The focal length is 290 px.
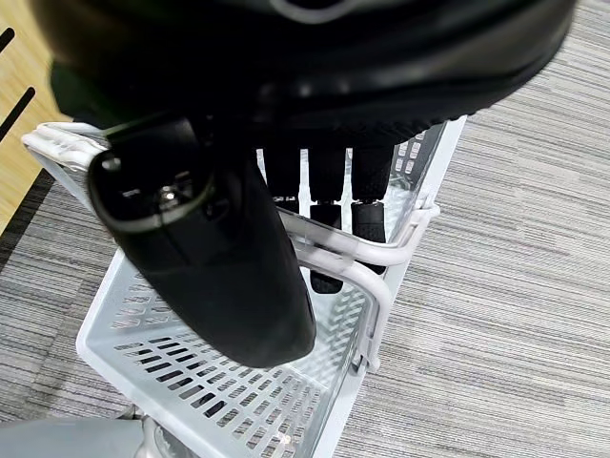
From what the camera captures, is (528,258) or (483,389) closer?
(483,389)

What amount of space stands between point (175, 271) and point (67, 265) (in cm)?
74.4

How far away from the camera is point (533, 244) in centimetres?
75.5

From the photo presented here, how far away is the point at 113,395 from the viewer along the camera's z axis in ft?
1.78

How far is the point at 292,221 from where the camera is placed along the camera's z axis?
9.7 cm

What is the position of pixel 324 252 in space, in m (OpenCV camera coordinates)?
(0.007, 0.005, 0.104)

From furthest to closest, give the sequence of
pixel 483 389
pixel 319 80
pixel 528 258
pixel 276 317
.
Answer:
pixel 528 258
pixel 483 389
pixel 276 317
pixel 319 80

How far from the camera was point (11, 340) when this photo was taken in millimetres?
556

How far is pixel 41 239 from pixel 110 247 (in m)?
0.15

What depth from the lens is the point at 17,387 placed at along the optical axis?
52.8cm

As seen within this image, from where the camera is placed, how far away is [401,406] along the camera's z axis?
0.58 metres

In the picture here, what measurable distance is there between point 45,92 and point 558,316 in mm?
1232

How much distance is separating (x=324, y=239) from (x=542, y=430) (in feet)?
2.62

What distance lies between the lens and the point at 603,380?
63.6 centimetres

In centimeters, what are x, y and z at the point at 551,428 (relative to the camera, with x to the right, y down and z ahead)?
(51.6, 40.0, 58.9)

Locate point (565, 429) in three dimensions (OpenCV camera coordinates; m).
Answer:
(0.551, 0.405, 0.591)

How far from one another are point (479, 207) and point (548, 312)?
0.985 ft

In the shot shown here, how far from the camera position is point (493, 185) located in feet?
2.68

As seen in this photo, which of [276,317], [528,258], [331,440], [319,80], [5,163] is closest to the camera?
[319,80]

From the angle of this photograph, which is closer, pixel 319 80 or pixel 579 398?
pixel 319 80

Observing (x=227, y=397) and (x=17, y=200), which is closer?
(x=227, y=397)

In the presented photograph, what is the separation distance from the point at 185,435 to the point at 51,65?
277 millimetres

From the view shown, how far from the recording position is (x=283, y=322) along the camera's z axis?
0.09 metres
